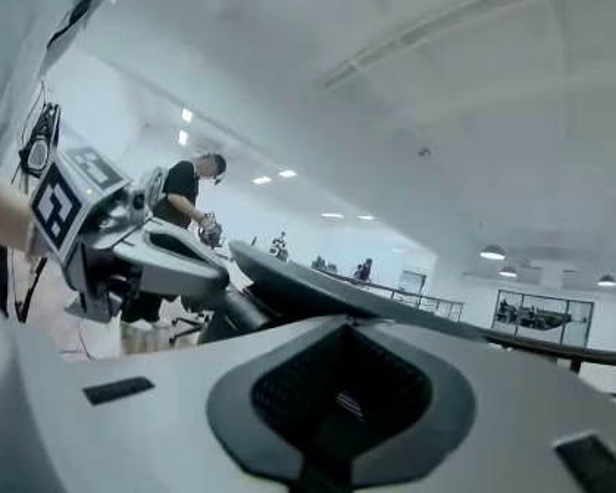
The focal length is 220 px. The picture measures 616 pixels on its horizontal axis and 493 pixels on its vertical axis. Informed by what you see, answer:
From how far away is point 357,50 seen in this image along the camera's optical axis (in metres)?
1.817

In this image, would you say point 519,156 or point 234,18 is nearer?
point 234,18

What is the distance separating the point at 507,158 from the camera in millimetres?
2359

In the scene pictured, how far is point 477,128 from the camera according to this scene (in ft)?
7.247

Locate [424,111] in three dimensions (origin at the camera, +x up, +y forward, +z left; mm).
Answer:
(1826, 2384, -1550)

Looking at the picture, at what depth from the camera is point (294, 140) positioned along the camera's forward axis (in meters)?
2.735

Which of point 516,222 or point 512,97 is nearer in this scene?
point 512,97

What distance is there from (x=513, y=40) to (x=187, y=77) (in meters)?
3.507

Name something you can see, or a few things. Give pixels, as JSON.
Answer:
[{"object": "backrest", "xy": [303, 281]}]

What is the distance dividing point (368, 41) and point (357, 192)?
7.004 ft

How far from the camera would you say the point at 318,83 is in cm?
249.0

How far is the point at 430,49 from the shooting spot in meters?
1.514

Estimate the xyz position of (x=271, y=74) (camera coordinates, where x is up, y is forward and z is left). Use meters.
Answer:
(2.094, 2.274, 0.540)

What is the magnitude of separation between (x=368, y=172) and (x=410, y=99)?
1303 mm

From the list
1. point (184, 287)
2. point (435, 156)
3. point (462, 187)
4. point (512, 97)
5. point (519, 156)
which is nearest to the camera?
point (184, 287)

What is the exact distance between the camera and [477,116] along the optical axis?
203.9 cm

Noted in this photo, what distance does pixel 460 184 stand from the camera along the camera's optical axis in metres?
3.522

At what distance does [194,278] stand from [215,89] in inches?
113.72
